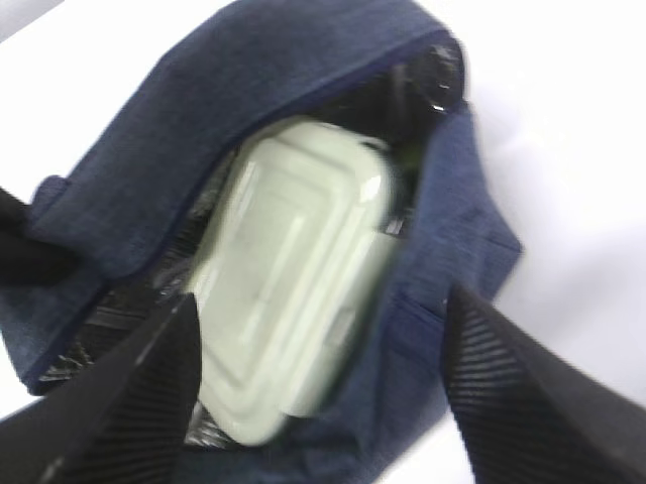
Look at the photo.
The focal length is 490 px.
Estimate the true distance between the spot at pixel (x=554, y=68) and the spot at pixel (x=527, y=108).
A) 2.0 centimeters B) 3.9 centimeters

B) 3.9 centimeters

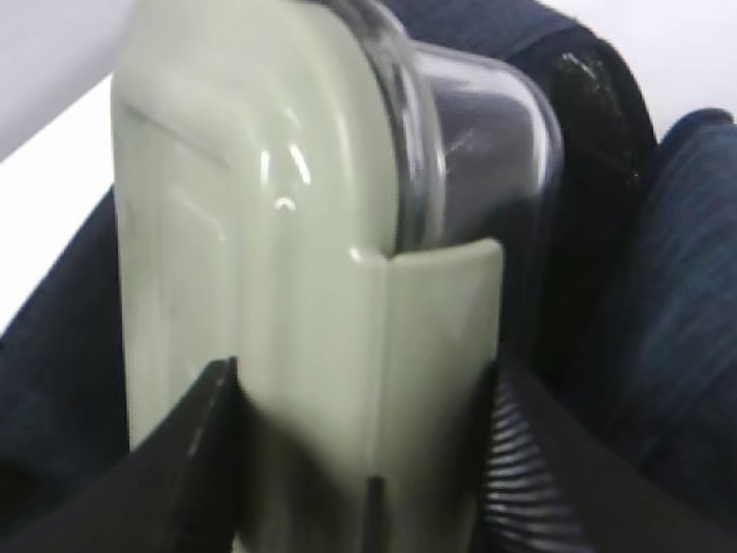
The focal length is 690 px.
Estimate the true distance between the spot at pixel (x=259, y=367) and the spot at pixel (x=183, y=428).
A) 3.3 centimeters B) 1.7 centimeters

B) 1.7 centimeters

